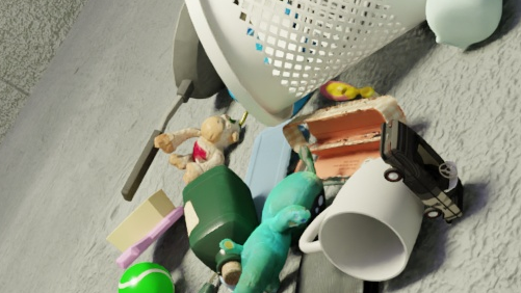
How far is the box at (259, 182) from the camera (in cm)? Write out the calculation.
Edges: (273, 125), (233, 285)
Actual size parallel to the image plane ≈ 17.3 cm
Apparent size = √((273 − 233)² + (285 − 125)²) = 165 px
Focal length ≈ 950 px
Depth = focal length × actual size / apparent size = 950 × 17.3 / 165 = 99.6 cm
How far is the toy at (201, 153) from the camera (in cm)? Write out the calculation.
Edges: (168, 162), (240, 124)
Actual size parallel to the image plane ≈ 10.1 cm
Apparent size = √((240 − 168)² + (162 − 124)²) = 81 px
Depth = focal length × actual size / apparent size = 950 × 10.1 / 81 = 118.5 cm
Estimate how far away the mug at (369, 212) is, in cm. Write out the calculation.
Edges: (381, 159), (302, 251)
Actual size parallel to the image plane ≈ 9.8 cm
Apparent size = √((381 − 302)² + (251 − 159)²) = 121 px
Depth = focal length × actual size / apparent size = 950 × 9.8 / 121 = 76.9 cm
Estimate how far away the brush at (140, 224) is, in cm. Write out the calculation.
Edges: (118, 267), (181, 206)
Actual size parallel to the image plane ≈ 10.4 cm
Apparent size = √((181 − 118)² + (267 − 206)²) = 88 px
Depth = focal length × actual size / apparent size = 950 × 10.4 / 88 = 112.3 cm
